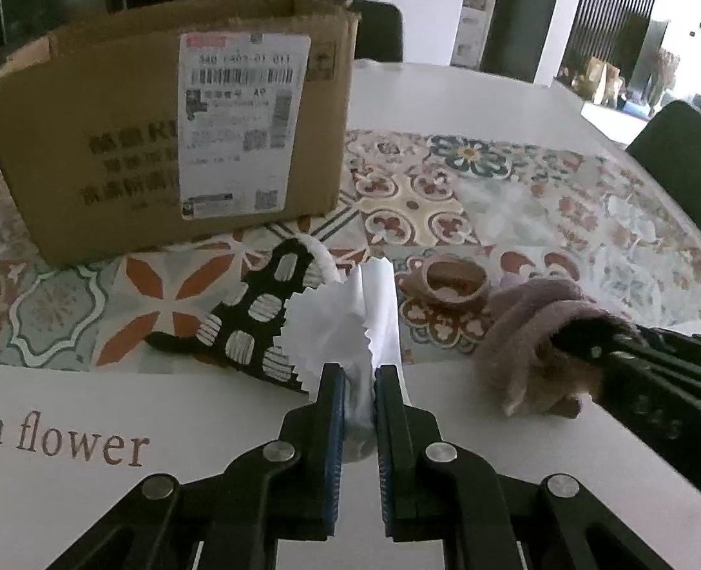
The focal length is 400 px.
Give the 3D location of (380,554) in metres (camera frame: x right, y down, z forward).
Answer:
(0.013, 0.123, 0.151)

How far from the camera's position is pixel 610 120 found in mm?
1967

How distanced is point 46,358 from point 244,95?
20.6 centimetres

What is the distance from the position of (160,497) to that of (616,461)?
0.240 m

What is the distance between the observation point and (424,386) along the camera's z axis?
0.700ft

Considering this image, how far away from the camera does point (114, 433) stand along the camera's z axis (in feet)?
0.571

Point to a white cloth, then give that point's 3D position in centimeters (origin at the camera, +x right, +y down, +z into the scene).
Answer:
(345,314), at (-0.2, 0.9, 12.3)

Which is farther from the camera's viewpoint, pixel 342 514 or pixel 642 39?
pixel 642 39

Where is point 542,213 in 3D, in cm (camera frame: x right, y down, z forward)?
(18.5, -6.9, 34.6)

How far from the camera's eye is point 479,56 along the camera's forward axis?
10.313 feet

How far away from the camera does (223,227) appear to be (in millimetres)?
275

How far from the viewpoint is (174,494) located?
6.5 cm

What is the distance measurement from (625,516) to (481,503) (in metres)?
0.192

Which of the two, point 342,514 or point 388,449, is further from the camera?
point 342,514

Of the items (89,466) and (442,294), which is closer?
(89,466)

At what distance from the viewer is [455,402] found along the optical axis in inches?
8.20

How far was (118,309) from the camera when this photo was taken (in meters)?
0.227

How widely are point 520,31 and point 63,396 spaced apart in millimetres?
3655
